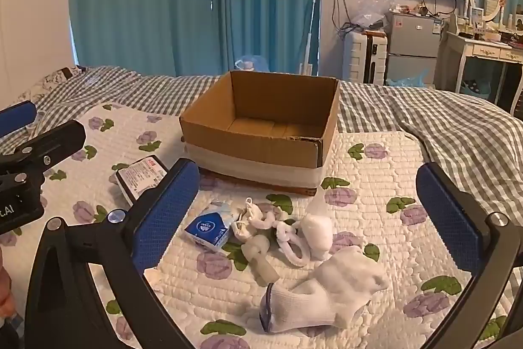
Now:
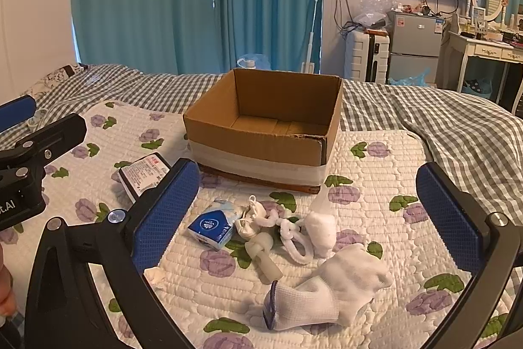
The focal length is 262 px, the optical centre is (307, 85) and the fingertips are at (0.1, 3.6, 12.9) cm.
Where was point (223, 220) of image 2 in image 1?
[220, 223]
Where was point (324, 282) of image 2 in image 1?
[320, 285]
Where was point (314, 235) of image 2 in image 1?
[310, 237]
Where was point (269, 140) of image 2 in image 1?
[266, 143]
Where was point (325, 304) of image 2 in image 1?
[321, 306]
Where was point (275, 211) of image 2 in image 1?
[272, 213]
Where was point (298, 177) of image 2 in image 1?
[294, 179]
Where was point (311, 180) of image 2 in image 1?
[308, 182]
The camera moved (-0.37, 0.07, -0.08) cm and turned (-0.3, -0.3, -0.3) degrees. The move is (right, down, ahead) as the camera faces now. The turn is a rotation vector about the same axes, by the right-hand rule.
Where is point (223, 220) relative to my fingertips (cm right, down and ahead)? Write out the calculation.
In image 1: (220, 223)
Lens distortion: too large to triangulate
Estimated depth ≈ 29.2 cm
Right of the camera ≈ -10.8 cm
Down from the camera ≈ 17.3 cm
Offset = (right, down, depth) - fingertips = (-10.8, 17.3, 29.2) - (0.1, 3.6, 12.9) = (-10.9, 13.7, 16.3) cm
Is that point where the fingertips would close? no
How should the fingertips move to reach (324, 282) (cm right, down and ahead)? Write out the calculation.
In image 1: (320, 285)
Lens distortion: too large to triangulate
Estimated depth ≈ 20.3 cm
Right of the camera ≈ 1.6 cm
Down from the camera ≈ 19.3 cm
Offset = (right, down, depth) - fingertips = (1.6, 19.3, 20.3) - (0.1, 3.6, 12.9) = (1.5, 15.7, 7.4) cm
Is that point where the fingertips would close? no
